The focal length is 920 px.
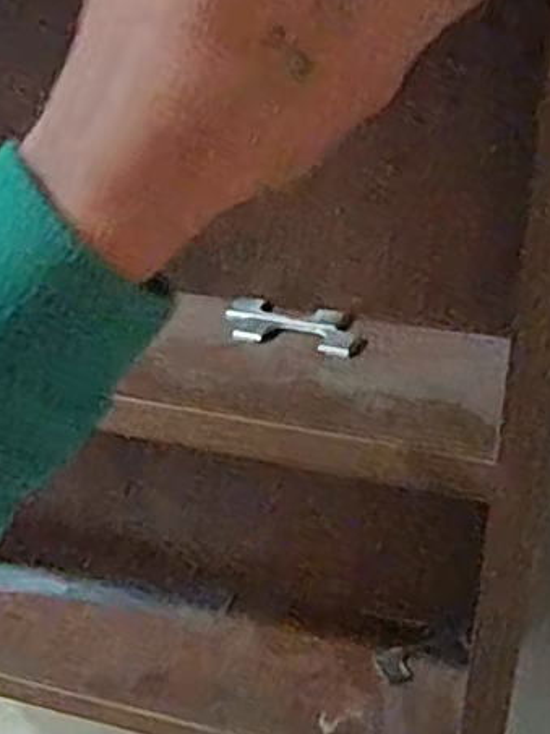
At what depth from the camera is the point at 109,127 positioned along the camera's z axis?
0.865ft

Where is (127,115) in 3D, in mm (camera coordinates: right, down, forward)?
(-39, -67, 261)

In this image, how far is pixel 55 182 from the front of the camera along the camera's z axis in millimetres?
269

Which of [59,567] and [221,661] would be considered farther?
[59,567]

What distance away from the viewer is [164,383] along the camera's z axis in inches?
17.40

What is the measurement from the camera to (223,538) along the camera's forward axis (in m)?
0.630

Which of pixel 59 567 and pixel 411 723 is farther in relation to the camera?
pixel 59 567

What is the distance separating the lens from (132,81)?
0.260m

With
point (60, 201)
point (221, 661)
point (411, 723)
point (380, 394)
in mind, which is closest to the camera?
point (60, 201)

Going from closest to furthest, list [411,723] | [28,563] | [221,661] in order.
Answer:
[411,723], [221,661], [28,563]

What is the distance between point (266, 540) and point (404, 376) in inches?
8.66

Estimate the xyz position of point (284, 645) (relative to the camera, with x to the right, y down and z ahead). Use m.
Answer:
(0.006, 0.177, 0.573)

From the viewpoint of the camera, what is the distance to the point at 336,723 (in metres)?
0.508

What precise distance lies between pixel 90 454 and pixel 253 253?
21.2 cm

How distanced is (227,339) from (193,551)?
204 millimetres

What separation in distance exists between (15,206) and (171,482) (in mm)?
394

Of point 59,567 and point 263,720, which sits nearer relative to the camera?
point 263,720

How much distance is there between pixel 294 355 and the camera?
18.40 inches

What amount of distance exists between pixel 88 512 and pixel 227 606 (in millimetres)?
118

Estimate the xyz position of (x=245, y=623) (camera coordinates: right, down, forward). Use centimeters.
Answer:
(-1.9, 16.7, 59.3)

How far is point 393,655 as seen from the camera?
55.6 cm

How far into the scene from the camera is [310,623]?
1.935 ft

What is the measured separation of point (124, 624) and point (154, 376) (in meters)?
0.214
